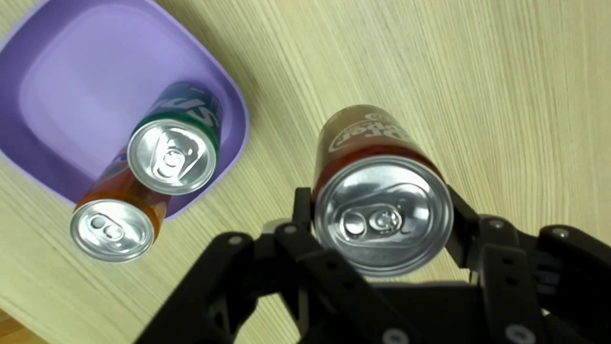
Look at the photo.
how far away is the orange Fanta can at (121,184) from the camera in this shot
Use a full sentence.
The orange Fanta can at (121,184) is at a depth of 23.7 cm.
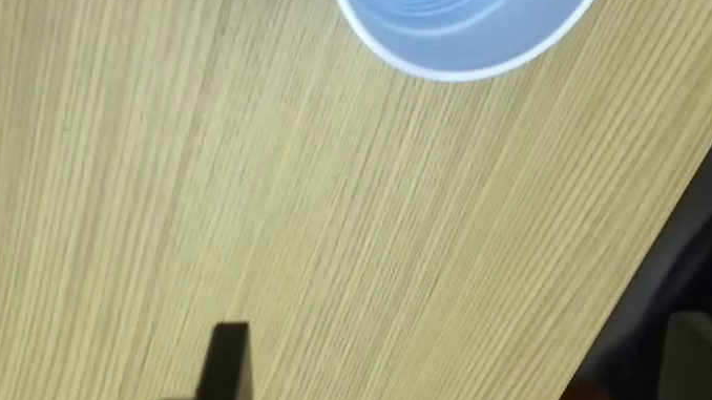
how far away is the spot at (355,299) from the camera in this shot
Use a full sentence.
The spot at (355,299) is at a depth of 43.6 cm.
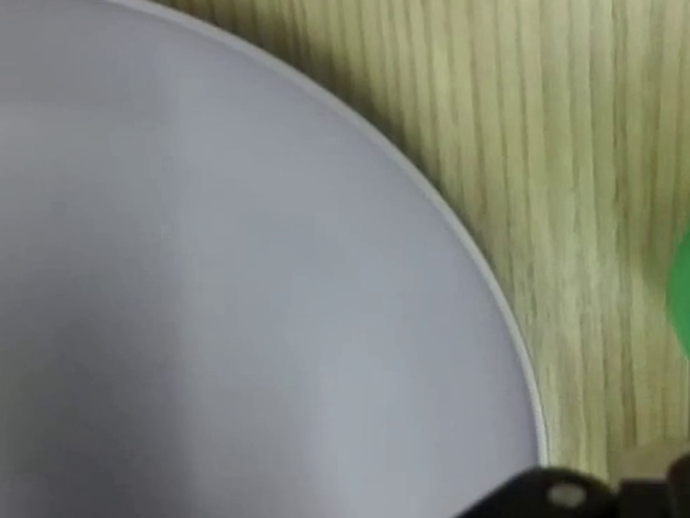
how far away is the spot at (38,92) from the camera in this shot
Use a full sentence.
The spot at (38,92) is at a depth of 26.6 cm.
